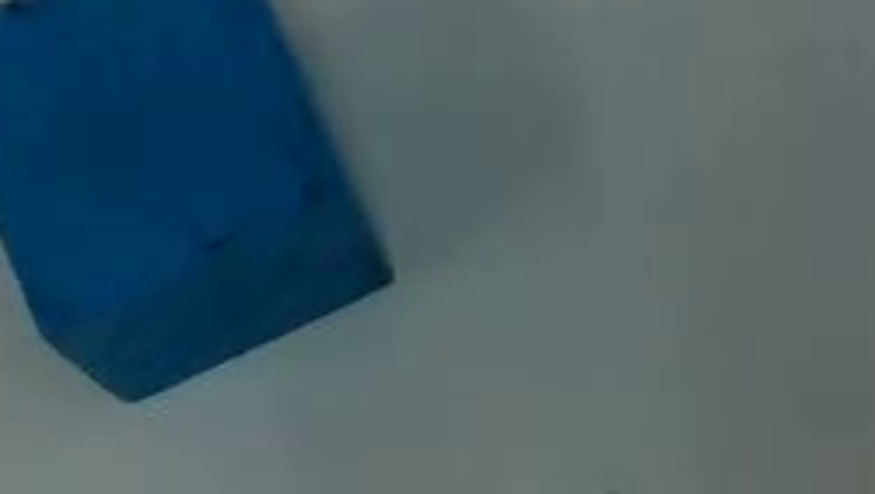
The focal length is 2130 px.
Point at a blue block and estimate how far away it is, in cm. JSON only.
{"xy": [183, 222], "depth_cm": 30.1}
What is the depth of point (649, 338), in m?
0.340
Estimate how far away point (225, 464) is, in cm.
34.4
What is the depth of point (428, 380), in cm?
34.3
